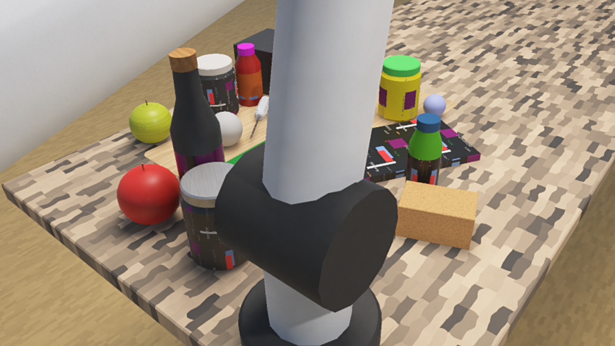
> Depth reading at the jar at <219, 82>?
87.4cm.
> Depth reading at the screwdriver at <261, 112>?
90.6cm.
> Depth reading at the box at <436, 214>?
61.2cm.
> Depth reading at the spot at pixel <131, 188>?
64.0cm.
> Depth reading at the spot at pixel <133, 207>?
64.0cm.
